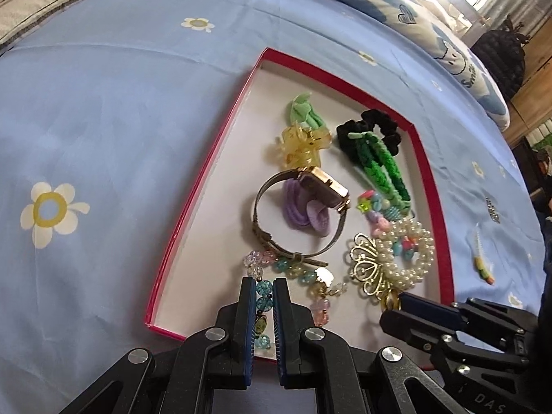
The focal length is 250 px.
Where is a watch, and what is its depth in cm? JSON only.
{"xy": [325, 189], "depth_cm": 15.6}
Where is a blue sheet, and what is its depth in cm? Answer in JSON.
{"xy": [110, 102], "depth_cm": 16.5}
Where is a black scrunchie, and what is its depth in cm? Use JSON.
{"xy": [372, 117], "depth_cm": 24.4}
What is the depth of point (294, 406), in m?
0.11
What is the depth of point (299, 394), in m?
0.12
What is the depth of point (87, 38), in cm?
19.0
